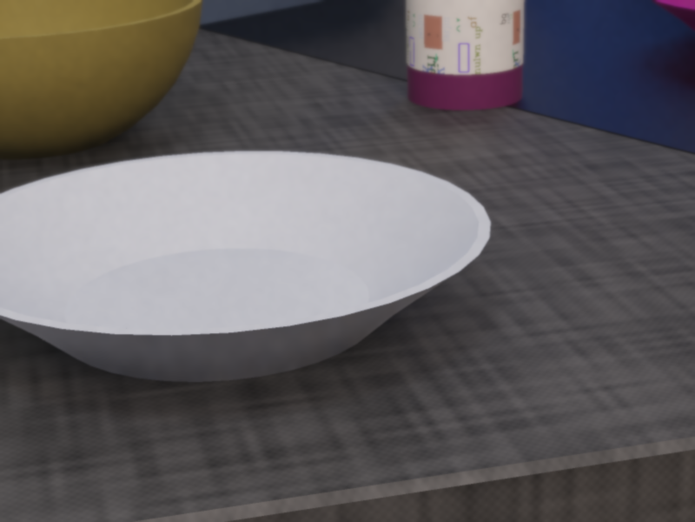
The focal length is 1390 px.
Q: Camera distance of the surface at column 275, row 291 (centimetres)?
A: Around 38 cm
Q: Based on this photo, what's the distance between the surface at column 275, row 291 and the plate at column 227, row 258 (centimetres)?
A: Around 3 cm
Q: Determine the distance from the surface at column 567, row 239 to the surface at column 10, row 144. [centimetres]
A: Around 21 cm
Q: From this vantage point, how far off is the plate at column 227, row 258 (centimetres)?
A: Around 40 cm
